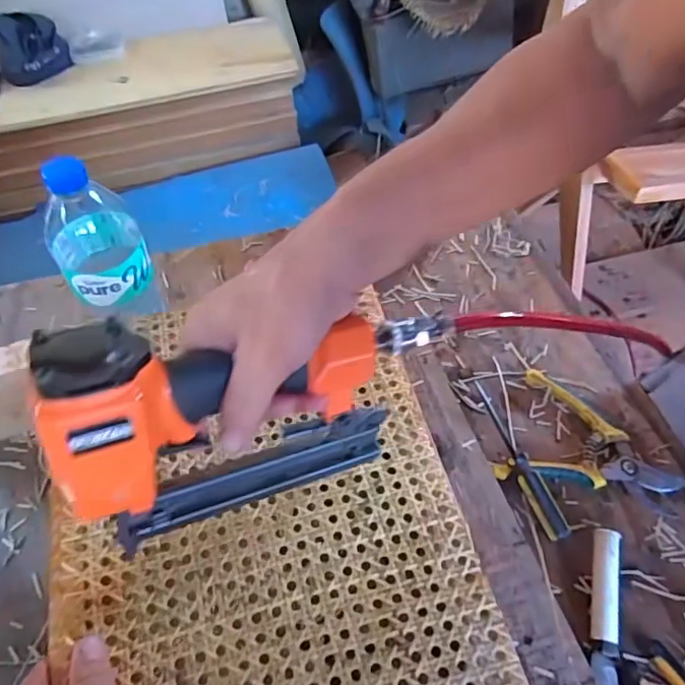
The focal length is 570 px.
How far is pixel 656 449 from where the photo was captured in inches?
23.85

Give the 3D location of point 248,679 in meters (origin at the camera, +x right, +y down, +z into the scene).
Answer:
(-0.062, 0.223, 0.378)

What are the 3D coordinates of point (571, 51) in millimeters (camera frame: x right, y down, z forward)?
(135, -171, 336)

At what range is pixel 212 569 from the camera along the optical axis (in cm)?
41.9

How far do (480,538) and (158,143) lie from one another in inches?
65.95

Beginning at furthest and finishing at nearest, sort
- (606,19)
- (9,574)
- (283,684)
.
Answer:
(9,574) > (283,684) > (606,19)

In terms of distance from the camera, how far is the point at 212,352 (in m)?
0.330

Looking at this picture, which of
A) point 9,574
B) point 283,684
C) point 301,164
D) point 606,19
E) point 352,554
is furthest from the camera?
point 301,164

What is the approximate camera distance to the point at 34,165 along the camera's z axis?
172.5 centimetres

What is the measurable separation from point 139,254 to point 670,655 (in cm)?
57.6

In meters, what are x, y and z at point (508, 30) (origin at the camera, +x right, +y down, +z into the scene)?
(0.658, -1.234, 2.261)

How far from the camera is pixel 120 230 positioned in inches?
21.42

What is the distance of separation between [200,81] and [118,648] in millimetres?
1678

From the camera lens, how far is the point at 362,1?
1.794m

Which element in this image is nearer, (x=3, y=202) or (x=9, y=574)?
(x=9, y=574)

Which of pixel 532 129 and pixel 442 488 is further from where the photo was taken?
pixel 442 488

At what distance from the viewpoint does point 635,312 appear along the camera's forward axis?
1696mm

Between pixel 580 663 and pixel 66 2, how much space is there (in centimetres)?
219.0

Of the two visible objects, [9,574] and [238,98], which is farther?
[238,98]

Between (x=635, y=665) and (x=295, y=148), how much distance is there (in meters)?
1.758

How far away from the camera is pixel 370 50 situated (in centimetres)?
199.2

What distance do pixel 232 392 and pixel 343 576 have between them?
18.3 cm

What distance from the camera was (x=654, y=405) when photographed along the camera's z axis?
0.637m
